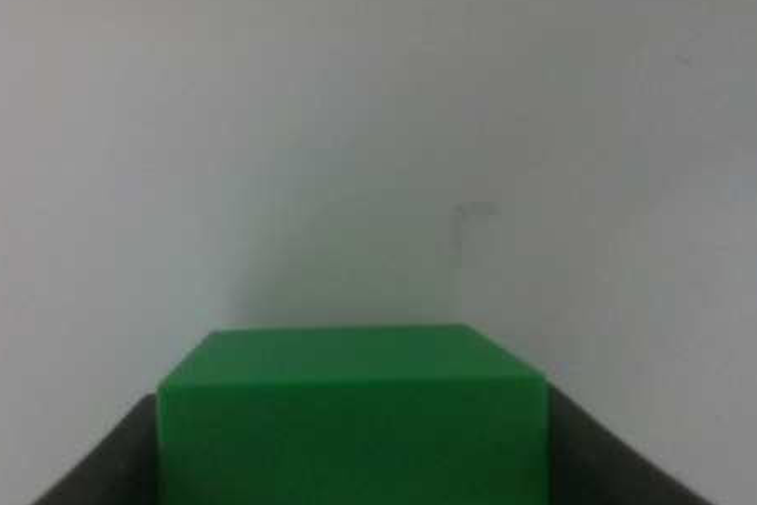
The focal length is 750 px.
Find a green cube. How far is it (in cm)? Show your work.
Pixel: (352, 437)
Endpoints: (159, 443), (546, 443)
Size in pixels = 546 - 159 = 387 px
Physical size ~ 5.2 cm
Depth = focal length * physical size / size in pixels = 750 * 5.2 / 387 = 10.1 cm
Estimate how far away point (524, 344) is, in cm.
16.7
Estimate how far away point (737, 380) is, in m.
0.17
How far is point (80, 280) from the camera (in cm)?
16.3
